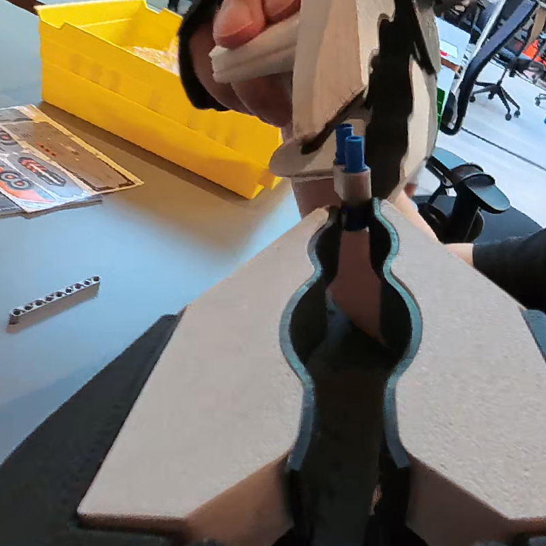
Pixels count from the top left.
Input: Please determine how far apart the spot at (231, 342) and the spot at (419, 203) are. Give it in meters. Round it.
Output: approximately 1.11 m
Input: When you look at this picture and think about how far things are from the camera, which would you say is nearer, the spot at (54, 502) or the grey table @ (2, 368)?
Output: the spot at (54, 502)
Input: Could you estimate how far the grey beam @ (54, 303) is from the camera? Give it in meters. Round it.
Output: approximately 0.43 m
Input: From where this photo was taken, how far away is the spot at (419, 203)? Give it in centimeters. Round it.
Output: approximately 114 cm
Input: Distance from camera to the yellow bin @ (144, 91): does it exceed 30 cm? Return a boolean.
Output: true
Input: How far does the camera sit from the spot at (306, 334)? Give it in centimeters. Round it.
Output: approximately 10 cm
